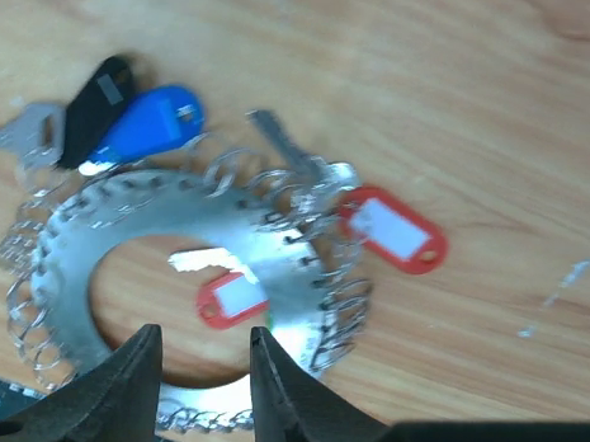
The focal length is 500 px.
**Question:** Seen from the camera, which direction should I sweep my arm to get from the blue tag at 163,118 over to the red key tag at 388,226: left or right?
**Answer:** Right

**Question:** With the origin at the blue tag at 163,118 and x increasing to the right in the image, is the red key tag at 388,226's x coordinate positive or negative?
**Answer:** Positive

